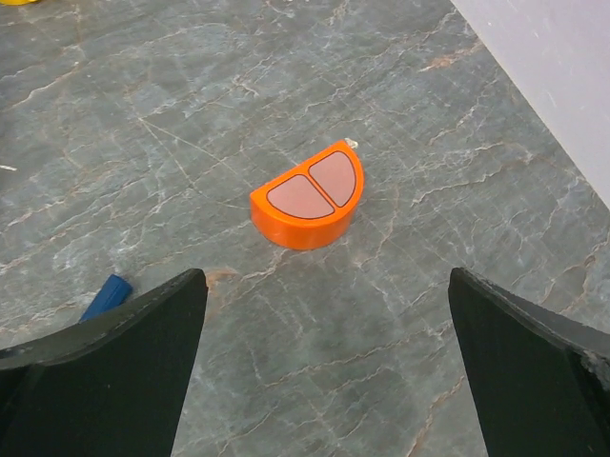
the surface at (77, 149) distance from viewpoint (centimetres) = 25.4
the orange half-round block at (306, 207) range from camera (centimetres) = 21.2
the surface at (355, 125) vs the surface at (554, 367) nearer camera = surface at (554, 367)
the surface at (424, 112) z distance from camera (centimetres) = 29.0
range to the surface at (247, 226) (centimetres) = 24.0
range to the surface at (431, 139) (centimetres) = 27.9
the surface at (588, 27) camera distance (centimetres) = 27.1
